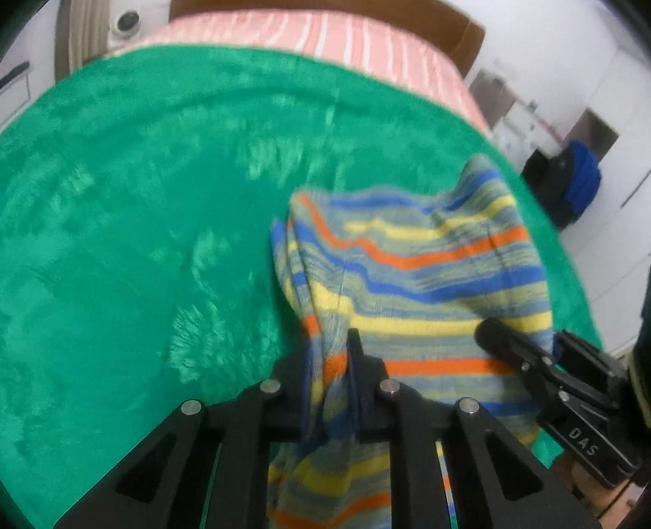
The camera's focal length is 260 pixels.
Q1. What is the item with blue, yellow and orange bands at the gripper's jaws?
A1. It is a soft, crumpled piece of striped knit fabric, possibly a garment.

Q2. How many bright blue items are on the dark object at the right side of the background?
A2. One.

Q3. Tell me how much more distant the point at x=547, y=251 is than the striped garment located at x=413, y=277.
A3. around 196 mm

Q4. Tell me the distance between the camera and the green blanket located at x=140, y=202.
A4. around 183 mm

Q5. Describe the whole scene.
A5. A black robotic gripper reaches over a bed-like surface covered with a plush green cloth, with a crumpled multicoloured fabric item at its jaws. Pink striped bedding and a brown headboard are visible behind it, with white furniture around the room. Another black mechanical arm or gripper enters from the right.

